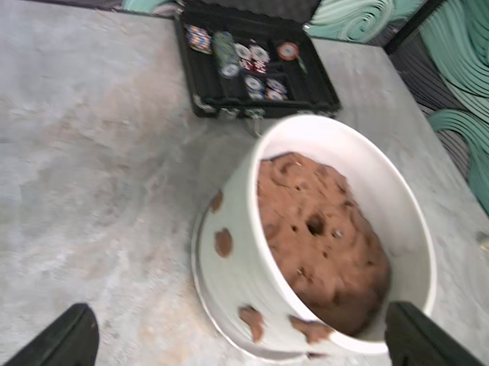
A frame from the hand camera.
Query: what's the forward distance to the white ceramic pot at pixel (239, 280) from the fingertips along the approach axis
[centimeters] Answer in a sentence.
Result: The forward distance from the fingertips along the approach axis to the white ceramic pot at pixel (239, 280) is 11.8 centimeters.
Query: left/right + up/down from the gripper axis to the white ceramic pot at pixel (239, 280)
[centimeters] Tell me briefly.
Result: The gripper should go 0.2 centimeters left and 12.4 centimeters down.
